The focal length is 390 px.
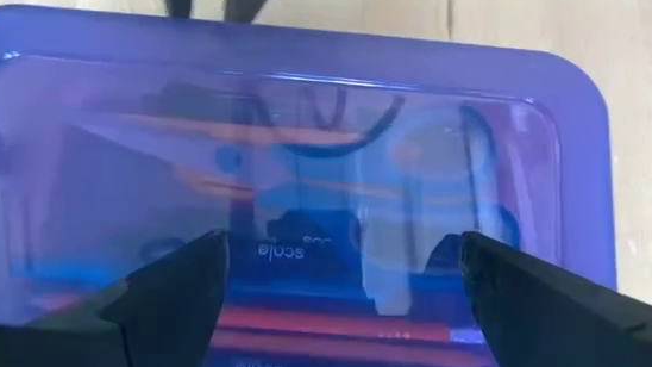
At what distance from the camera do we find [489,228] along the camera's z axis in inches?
5.04

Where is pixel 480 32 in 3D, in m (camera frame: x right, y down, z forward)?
(0.069, -0.067, 0.176)

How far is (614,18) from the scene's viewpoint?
18.4cm

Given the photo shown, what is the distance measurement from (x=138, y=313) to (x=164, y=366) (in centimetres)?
1.5

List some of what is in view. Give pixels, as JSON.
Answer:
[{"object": "lid", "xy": [284, 199]}, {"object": "slim dark pen", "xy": [411, 225]}, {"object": "red pencil", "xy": [333, 322]}]

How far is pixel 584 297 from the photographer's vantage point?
0.225 ft

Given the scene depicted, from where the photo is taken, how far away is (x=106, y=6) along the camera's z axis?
0.536 feet

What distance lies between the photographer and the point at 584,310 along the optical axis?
2.57 inches

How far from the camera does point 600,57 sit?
179 millimetres

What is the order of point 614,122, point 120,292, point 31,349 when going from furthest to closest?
1. point 614,122
2. point 120,292
3. point 31,349

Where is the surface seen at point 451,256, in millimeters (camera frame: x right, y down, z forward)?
(40, 23, 125)

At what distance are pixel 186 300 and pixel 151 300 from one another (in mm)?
13

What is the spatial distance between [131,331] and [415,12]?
16.7 cm

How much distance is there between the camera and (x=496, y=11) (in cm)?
18.0

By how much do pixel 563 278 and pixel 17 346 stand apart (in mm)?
87

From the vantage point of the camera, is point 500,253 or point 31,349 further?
point 500,253

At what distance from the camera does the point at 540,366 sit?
77 millimetres

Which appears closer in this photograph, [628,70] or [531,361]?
[531,361]
